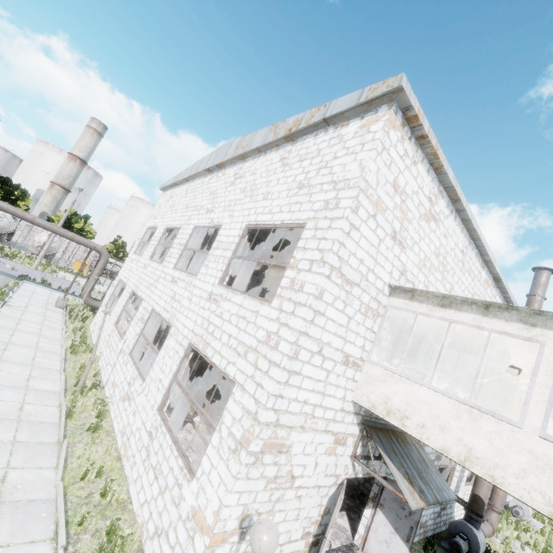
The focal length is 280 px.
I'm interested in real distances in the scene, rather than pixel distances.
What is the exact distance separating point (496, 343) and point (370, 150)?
672cm

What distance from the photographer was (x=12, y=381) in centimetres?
946

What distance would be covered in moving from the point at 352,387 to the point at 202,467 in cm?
374

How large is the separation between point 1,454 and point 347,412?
327 inches

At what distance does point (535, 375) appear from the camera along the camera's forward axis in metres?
4.70

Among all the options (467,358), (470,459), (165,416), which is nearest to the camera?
(470,459)

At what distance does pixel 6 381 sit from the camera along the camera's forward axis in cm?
932

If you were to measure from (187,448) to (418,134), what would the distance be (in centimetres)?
1163

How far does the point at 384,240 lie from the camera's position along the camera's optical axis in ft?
21.9

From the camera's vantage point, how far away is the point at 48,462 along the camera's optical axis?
6.92m

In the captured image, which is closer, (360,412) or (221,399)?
(360,412)

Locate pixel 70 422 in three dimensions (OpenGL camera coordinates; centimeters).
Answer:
(-651, -460, -873)

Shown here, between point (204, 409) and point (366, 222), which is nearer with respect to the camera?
point (366, 222)

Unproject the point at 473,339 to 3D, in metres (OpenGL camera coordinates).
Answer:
(6.06, -1.92, -8.48)

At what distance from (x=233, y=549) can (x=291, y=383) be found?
3.17 meters

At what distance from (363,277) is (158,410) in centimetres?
675

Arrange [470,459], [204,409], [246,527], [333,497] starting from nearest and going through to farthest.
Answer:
1. [470,459]
2. [246,527]
3. [333,497]
4. [204,409]

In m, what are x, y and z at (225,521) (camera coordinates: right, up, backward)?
(-0.91, -4.34, -4.90)

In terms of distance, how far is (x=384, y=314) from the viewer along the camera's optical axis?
7.06m

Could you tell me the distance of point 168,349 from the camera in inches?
355

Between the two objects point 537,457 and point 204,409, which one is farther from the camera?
point 204,409

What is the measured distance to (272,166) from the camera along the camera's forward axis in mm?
9250

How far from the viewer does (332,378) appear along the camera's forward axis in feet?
20.3
